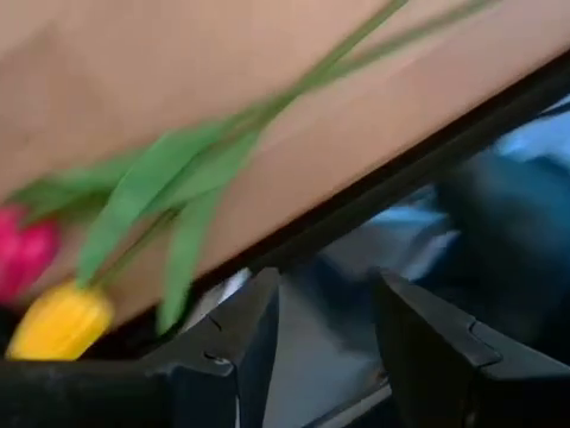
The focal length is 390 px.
Prompt: If the red tulip near [7, 253] should be pushed toward the leaf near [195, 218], do the fingers go on its right or left side in the camera image?
Response: left

Prompt: Which of the leaf or the yellow tulip near [68, 316] survives longer if the picture is cropped upward from its bottom?
Response: the leaf

Prompt: If the camera were centred on the red tulip near [7, 253] and should pan to centre the leaf, which pan direction would be an error, right or left?
Response: left

